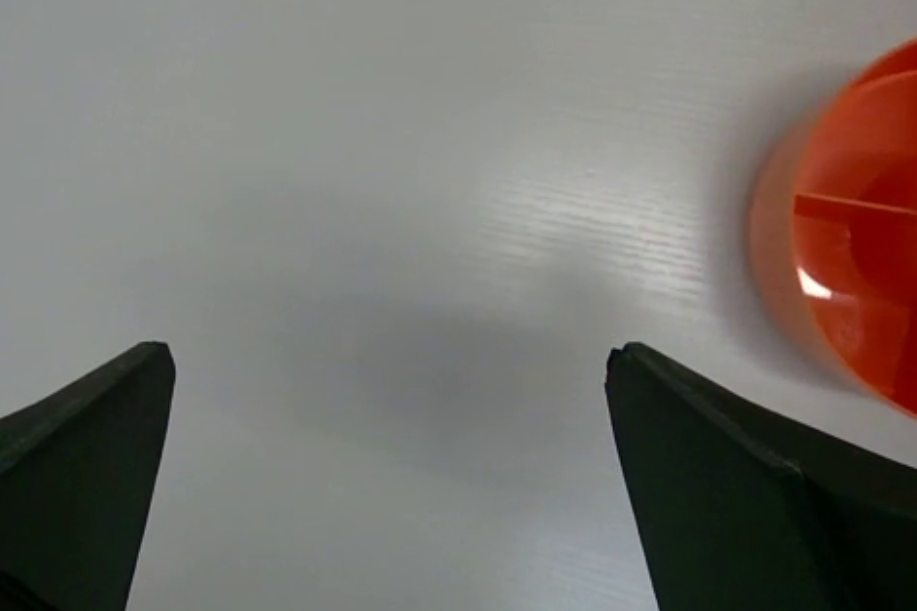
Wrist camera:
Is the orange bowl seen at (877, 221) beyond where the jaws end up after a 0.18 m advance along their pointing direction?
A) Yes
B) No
B)
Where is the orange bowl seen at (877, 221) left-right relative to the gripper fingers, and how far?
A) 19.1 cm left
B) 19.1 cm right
B)
